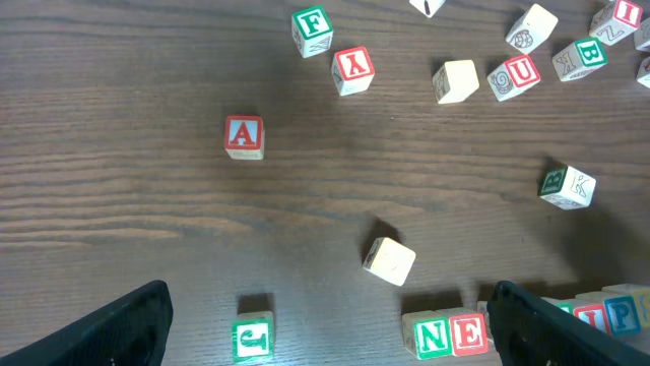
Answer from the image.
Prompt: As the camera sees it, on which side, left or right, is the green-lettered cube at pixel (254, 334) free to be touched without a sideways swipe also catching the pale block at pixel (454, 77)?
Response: left

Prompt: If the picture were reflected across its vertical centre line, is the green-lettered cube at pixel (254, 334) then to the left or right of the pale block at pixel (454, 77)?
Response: right

